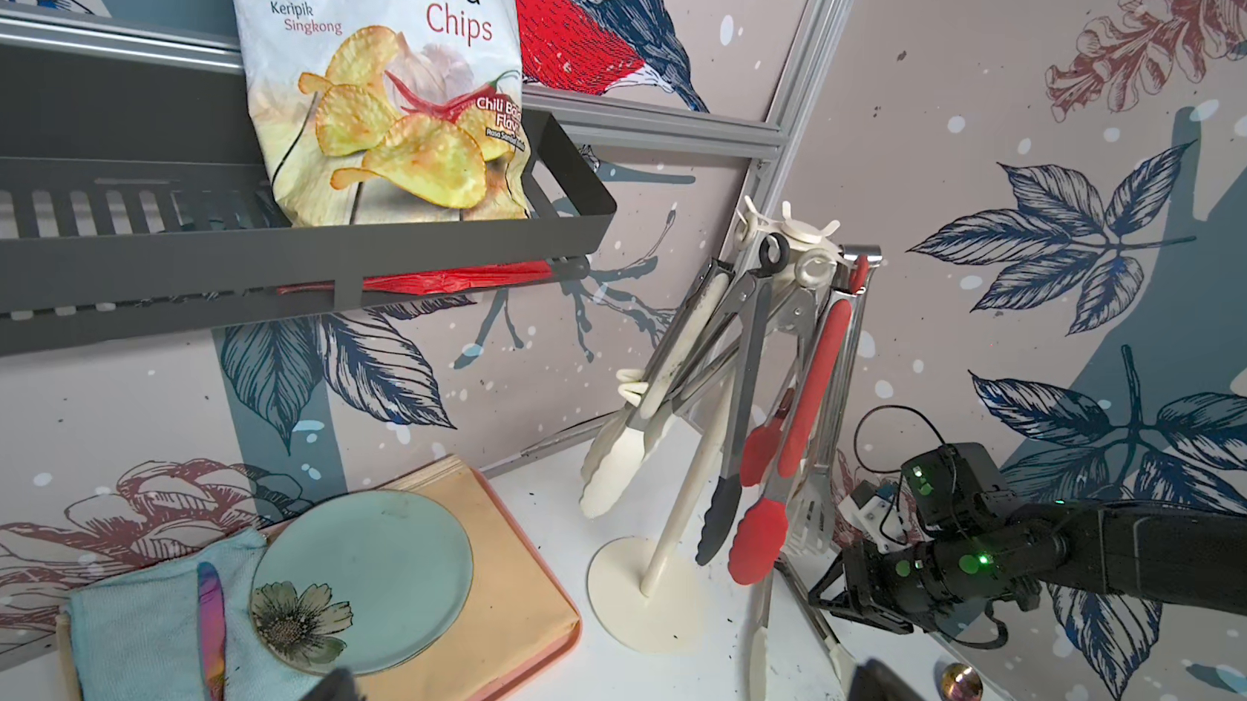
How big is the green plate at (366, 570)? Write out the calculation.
Real size: about 18.4 cm
Edges: (361, 492), (361, 673)
Size in the image = 673 - 492 = 181 px
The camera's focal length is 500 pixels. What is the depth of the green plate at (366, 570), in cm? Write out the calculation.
Distance = focal length * real size / size in the image = 500 * 18.4 / 181 = 50.8 cm
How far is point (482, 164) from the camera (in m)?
0.313
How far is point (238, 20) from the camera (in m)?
0.270
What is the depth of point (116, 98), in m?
0.267
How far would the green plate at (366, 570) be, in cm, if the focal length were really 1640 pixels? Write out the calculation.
Distance = focal length * real size / size in the image = 1640 * 18.4 / 181 = 166.7 cm
